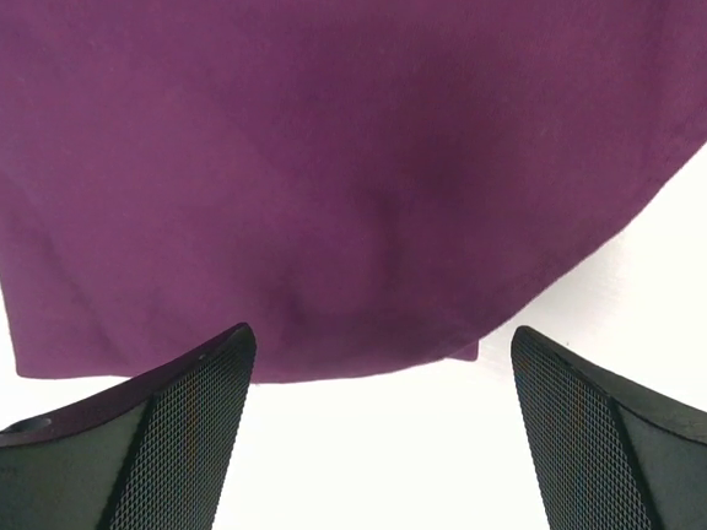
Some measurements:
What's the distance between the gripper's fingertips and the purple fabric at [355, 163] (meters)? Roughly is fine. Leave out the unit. 0.05
